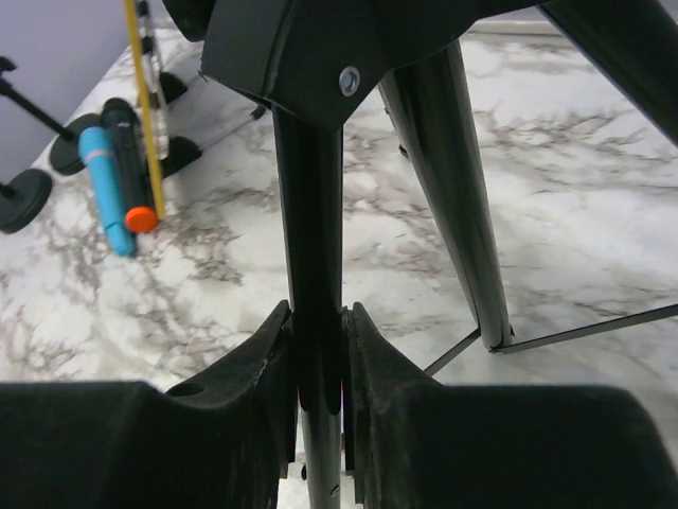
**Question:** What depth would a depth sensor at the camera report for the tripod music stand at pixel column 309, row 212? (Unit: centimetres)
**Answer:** Around 8.2 cm.

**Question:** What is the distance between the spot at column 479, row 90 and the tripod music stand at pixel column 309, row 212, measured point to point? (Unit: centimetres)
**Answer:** Around 36.8 cm.

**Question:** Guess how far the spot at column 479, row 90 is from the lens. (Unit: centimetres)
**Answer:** Around 39.0 cm.

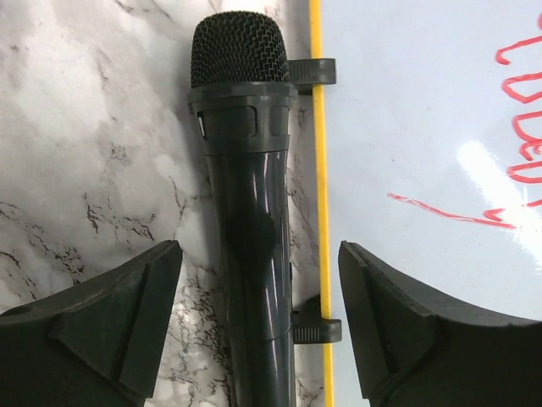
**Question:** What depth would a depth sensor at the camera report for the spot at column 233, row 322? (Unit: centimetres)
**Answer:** Around 16.9 cm.

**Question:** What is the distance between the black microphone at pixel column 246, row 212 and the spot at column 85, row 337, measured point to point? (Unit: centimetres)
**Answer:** Around 8.6 cm.

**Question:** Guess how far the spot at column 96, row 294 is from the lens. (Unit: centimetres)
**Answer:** Around 8.5 cm.

